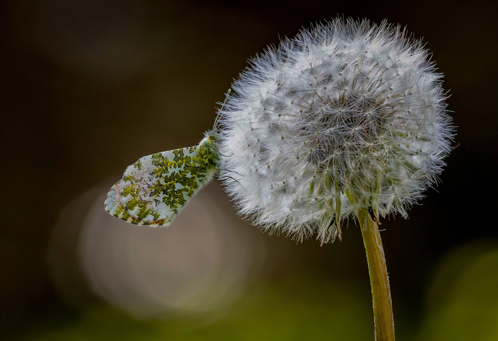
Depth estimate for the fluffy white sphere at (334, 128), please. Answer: The camera is 5.0 centimeters from the fluffy white sphere at (334, 128).
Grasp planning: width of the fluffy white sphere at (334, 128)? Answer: Roughly 3.7 centimeters.
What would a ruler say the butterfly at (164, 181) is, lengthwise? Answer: Maybe 3.5 centimeters.
